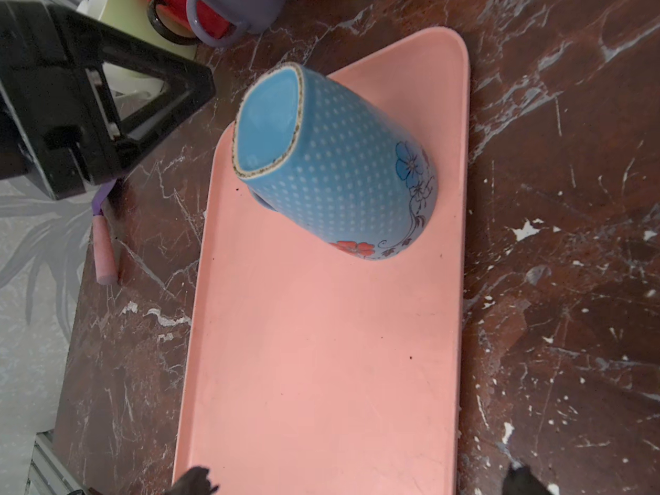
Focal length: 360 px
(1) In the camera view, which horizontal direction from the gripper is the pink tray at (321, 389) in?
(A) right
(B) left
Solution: (B)
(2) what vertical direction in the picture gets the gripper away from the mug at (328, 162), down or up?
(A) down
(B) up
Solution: (A)
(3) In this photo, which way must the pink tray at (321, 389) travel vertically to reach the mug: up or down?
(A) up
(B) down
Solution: (A)
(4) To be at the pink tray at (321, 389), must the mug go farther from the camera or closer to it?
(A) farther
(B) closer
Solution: (A)
